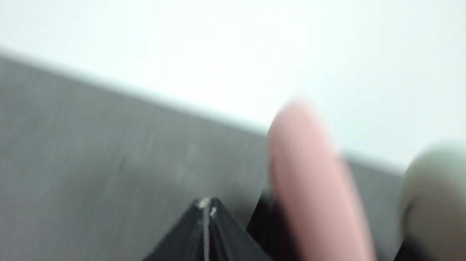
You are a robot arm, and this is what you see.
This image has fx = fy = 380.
Operator: how far should the hand go to the side and up or down to be in front of the pink plate at 321,211
No need to be exact.
Robot: right 7 centimetres / down 6 centimetres
Operator: How far past the fingertips, in the pointing direction, is the pink plate at 321,211? No need to be exact.
Robot: ~9 centimetres
